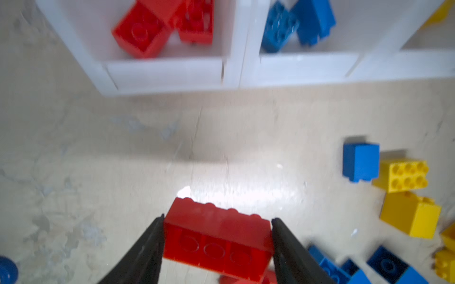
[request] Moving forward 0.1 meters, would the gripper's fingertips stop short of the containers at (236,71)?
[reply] no
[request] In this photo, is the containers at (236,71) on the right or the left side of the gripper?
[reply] right
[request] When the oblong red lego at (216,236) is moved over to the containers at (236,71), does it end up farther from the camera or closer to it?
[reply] farther
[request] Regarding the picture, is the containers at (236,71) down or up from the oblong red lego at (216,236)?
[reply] up
